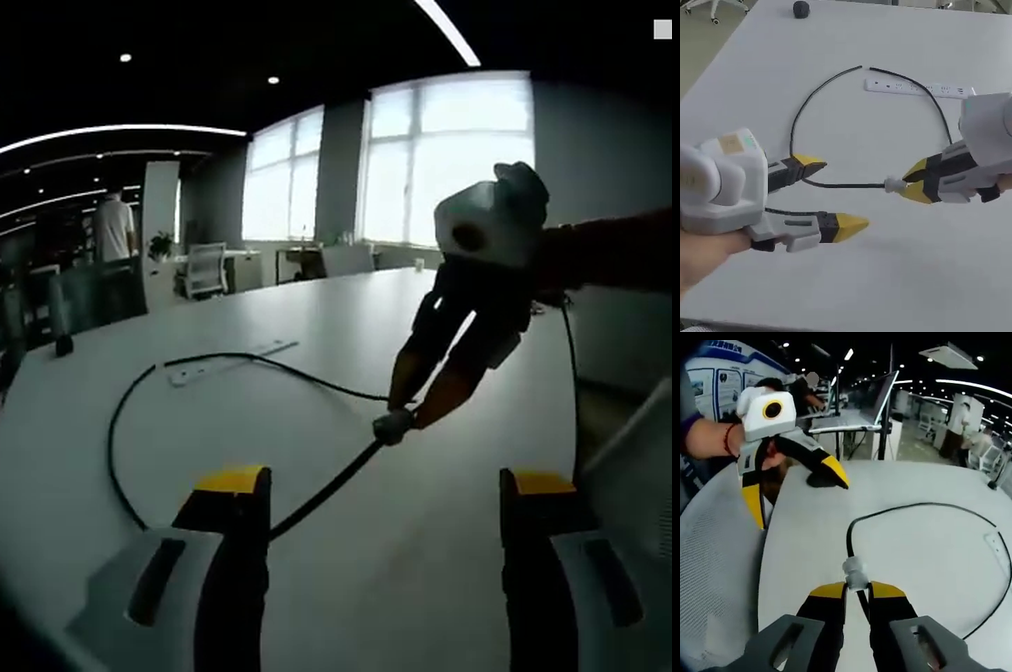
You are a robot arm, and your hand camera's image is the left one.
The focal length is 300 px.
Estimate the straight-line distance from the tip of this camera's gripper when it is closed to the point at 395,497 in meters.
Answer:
0.184

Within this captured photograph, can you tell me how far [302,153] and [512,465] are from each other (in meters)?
4.419

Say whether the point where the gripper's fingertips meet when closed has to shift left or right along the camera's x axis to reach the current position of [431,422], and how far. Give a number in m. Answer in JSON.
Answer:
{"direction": "right", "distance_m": 0.044}

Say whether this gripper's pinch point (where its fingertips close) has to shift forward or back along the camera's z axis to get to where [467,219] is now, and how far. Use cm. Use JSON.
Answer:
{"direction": "forward", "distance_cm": 5.7}

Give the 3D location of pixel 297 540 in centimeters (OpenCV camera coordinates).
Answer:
(-4.2, 18.0, 21.6)

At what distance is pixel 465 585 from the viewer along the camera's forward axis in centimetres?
15.6

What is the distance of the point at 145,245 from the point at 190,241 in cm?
134.7

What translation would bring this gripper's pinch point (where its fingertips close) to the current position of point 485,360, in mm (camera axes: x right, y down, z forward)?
(79, -43, 70)

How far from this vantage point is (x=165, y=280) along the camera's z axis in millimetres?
3019

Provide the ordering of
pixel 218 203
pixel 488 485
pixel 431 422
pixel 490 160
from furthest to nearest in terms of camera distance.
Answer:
1. pixel 218 203
2. pixel 490 160
3. pixel 488 485
4. pixel 431 422

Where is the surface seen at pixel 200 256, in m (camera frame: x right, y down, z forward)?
(-1.644, -0.928, 3.214)

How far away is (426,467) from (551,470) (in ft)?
0.517

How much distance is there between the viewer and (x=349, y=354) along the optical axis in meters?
0.604

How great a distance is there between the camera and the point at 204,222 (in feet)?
19.647

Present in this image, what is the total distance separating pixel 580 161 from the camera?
4.495 feet

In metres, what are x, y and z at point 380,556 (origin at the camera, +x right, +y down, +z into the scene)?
(0.029, 0.186, 0.198)

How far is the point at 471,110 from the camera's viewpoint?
6.353 feet

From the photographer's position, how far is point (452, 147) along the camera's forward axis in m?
2.185

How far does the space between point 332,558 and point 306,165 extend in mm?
4296

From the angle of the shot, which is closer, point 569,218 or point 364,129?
point 569,218

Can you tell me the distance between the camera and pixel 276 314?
0.885m

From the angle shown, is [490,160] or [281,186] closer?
[490,160]

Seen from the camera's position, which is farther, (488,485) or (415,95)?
(415,95)

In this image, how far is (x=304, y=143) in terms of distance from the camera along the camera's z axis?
11.713ft

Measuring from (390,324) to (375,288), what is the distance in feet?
1.683

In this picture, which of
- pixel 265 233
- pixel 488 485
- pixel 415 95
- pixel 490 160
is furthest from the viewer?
pixel 265 233

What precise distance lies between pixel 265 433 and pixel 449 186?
269.9 centimetres
